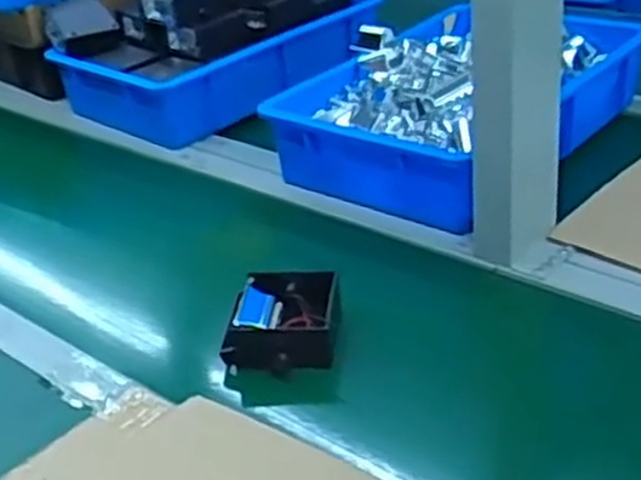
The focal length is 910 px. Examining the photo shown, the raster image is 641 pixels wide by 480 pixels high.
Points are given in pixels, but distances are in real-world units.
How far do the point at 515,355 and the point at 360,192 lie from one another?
0.888 feet

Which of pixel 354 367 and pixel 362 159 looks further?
pixel 354 367

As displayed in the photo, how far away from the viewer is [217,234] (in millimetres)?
1324

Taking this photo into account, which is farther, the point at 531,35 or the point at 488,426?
the point at 488,426

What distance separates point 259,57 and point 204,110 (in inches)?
4.28

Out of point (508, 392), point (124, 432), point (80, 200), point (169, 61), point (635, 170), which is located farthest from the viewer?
point (80, 200)

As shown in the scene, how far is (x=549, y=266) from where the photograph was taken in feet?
2.701

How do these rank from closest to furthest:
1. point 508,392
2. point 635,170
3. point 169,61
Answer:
point 635,170 < point 508,392 < point 169,61

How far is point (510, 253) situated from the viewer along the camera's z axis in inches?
32.28

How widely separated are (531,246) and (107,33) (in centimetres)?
67.7

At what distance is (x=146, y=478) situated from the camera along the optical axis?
0.642 metres

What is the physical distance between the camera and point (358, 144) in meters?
0.919

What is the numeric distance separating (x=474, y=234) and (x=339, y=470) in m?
0.280

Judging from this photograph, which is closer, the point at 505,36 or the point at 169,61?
the point at 505,36

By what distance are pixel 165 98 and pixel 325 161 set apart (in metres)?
0.247

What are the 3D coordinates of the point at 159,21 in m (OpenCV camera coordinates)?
(-0.209, -0.284, 1.175)

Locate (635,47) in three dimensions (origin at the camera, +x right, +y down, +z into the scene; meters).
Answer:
(0.363, -0.221, 1.056)

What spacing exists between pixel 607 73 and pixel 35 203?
3.107 ft

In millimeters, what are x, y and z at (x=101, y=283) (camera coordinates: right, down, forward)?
(-358, 70, 1478)

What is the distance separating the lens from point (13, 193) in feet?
5.023

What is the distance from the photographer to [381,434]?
3.916 feet

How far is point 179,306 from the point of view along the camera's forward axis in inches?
54.84

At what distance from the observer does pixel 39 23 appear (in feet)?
4.046
